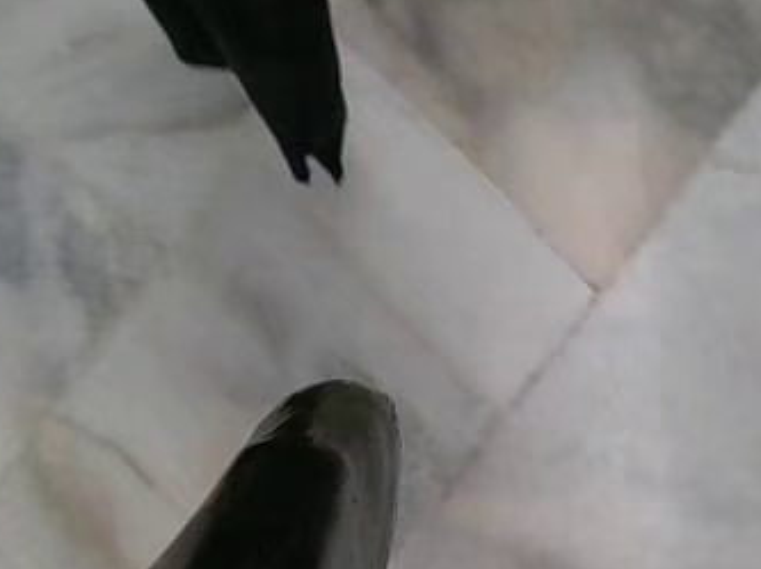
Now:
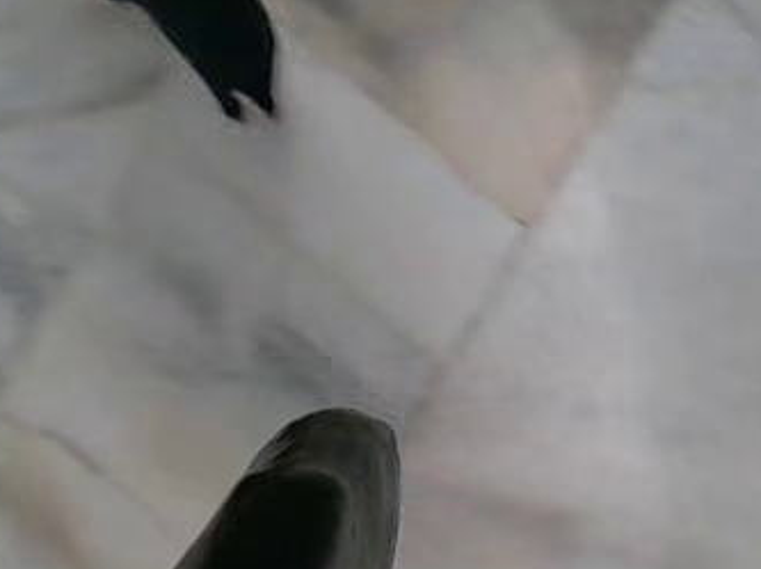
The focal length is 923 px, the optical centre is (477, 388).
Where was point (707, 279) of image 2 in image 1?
out of view
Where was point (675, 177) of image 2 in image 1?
[748, 256]
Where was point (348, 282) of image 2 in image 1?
[415, 324]
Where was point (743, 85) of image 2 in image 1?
out of view
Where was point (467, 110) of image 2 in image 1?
[549, 169]
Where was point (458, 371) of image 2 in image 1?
[514, 424]
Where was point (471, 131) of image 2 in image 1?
[552, 190]
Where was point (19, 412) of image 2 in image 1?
[78, 415]
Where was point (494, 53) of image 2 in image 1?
[582, 117]
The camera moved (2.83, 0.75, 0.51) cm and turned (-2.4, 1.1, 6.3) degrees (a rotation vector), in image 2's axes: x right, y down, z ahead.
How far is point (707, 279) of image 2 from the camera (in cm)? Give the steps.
In image 1: out of view, so can't triangulate
Depth by eye ~ 66.0 cm
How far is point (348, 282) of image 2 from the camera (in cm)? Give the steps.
In image 1: (415, 324)
Lens distortion: small
Corrected for the turn = (415, 324) rotated by (2.4, -1.1, -6.3) degrees = (388, 293)
Parallax in x = 388 - 348 = 40 px
Pixels from centre = 388 - 477 = -89 px
Depth = (focal length * move right - pixels from centre * move ahead) / parallax = (923 * 2.83 - (-89) * 0.51) / 40 = (2612.09 - (-45.39)) / 40 = 2657.48 / 40 = 66.4 cm
